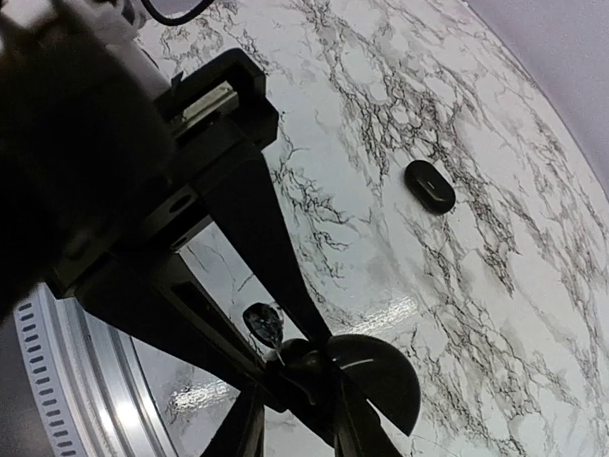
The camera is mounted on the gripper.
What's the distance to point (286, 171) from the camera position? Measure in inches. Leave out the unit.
14
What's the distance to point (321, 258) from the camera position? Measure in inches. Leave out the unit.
13
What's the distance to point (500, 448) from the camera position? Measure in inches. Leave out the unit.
11
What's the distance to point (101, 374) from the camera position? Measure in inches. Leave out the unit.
10
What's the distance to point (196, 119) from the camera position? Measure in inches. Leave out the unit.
4
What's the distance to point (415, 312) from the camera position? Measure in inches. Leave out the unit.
13
